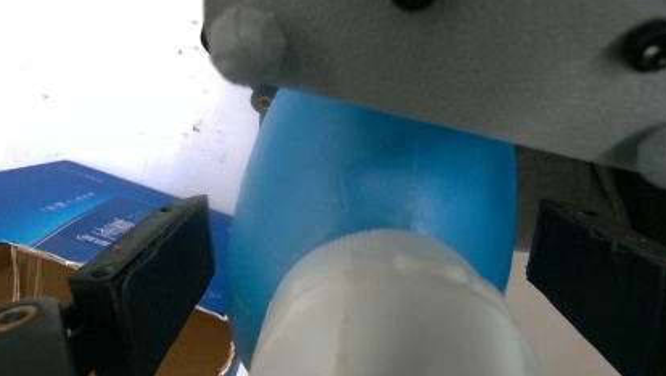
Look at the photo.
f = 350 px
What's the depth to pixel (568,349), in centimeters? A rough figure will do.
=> It's about 44 centimeters away.
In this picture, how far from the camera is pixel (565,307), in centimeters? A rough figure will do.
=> Approximately 8 centimeters.
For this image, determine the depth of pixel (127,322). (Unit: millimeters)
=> That's 62 millimeters.
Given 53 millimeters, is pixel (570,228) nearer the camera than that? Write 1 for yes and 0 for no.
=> 0
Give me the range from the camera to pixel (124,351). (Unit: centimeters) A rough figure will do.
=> The depth is 6 centimeters.
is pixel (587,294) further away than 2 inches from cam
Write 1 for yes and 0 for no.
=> 1
